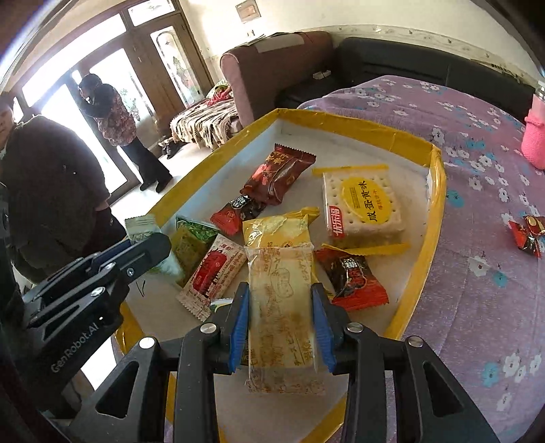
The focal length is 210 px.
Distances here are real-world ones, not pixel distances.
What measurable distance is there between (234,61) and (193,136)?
1.233 metres

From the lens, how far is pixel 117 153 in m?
1.816

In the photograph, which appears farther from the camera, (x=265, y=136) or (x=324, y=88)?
(x=324, y=88)

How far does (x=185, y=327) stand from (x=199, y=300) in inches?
1.11

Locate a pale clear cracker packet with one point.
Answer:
[282,317]

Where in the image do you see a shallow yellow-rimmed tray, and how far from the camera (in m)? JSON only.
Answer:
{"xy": [435, 218], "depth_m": 0.120}

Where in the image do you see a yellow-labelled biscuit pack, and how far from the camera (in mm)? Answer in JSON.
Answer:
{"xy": [362, 208], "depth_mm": 156}

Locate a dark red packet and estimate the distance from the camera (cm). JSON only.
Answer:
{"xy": [278, 175], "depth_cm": 18.8}

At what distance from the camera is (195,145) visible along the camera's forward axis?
222.3cm

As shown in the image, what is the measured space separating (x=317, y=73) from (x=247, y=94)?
1.903 ft

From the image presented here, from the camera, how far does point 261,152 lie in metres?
0.256

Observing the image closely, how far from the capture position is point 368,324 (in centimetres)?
12.3

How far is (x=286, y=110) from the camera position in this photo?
0.815 feet

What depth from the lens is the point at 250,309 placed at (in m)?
0.102

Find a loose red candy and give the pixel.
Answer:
(527, 234)

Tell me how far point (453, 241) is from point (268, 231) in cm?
16.5

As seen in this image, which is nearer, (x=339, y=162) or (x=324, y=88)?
(x=339, y=162)

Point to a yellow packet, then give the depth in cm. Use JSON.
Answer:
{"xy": [276, 226], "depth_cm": 15.2}

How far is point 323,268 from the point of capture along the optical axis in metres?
0.149

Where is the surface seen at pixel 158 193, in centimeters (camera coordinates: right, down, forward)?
(-121.8, -42.1, 186.3)

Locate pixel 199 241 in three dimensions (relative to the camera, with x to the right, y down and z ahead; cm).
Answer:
(-6.9, 0.6, 17.5)

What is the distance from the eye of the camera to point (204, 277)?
0.513 feet

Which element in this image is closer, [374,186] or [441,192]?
[441,192]
